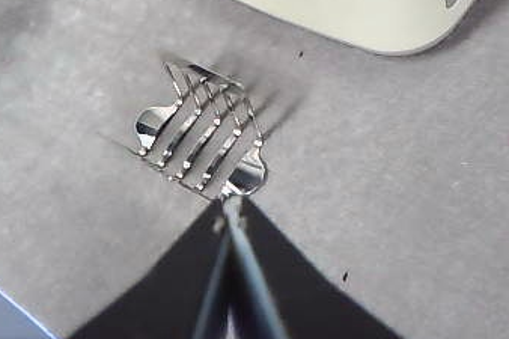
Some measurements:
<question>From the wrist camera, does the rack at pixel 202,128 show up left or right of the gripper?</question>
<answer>left</answer>
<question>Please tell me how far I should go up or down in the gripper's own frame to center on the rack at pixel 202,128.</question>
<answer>down: 5.4 in</answer>
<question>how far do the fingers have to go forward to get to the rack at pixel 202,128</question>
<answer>about 13.6 in</answer>
